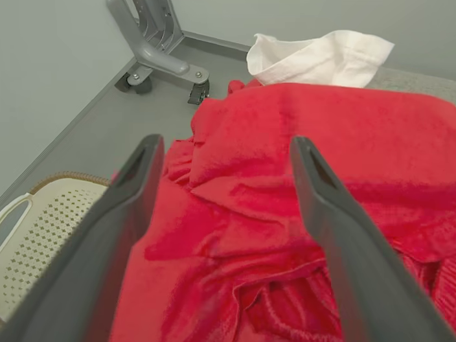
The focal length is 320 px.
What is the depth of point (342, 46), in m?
0.21
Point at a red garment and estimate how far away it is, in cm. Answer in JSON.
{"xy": [454, 179], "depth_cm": 14.3}
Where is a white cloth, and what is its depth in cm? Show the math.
Position in the image: (339, 59)
Edge pixels: (247, 55), (385, 59)
Apparent size = √((385 − 247)² + (59 − 55)²) = 138 px
Actual size ≈ 9.1 cm
Depth = focal length × actual size / apparent size = 320 × 9.1 / 138 = 21.1 cm
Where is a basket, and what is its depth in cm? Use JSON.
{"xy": [63, 197], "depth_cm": 55.4}
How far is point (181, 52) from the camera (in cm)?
83.6
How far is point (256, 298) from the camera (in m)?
0.16
